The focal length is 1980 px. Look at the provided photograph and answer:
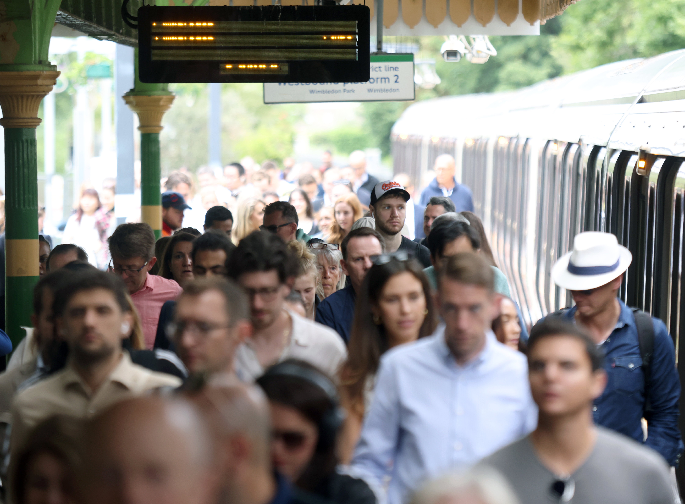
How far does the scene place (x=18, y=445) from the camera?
6.18m

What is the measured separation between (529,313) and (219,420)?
65.5 ft

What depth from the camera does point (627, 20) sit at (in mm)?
76687

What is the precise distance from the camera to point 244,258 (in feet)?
25.5

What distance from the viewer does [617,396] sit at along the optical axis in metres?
8.09

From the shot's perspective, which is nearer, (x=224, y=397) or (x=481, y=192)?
(x=224, y=397)

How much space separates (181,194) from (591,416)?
15.1 meters

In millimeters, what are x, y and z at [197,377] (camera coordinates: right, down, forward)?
(-334, 288, 4566)

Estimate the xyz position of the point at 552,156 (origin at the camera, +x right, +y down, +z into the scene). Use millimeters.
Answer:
(2252, -1020, 21281)

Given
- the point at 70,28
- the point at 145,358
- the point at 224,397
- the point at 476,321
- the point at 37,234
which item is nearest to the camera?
the point at 224,397

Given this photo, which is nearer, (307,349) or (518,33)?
(307,349)

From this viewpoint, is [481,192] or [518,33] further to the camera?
[481,192]

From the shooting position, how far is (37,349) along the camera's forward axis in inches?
318

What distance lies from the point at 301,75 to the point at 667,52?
4.11 meters

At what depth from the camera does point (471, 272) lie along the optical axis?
621 centimetres

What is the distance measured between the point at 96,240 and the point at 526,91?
7.96 meters

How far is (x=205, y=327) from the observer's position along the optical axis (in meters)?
6.52

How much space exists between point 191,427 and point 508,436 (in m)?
2.47

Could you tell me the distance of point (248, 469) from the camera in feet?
13.1

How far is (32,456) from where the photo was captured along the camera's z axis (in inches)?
183

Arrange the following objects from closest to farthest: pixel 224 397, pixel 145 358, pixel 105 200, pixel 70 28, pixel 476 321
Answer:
pixel 224 397 → pixel 476 321 → pixel 145 358 → pixel 70 28 → pixel 105 200

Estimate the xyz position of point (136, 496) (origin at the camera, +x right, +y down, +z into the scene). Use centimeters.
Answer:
(-37, 44, 357)

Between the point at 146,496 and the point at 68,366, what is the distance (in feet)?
10.7
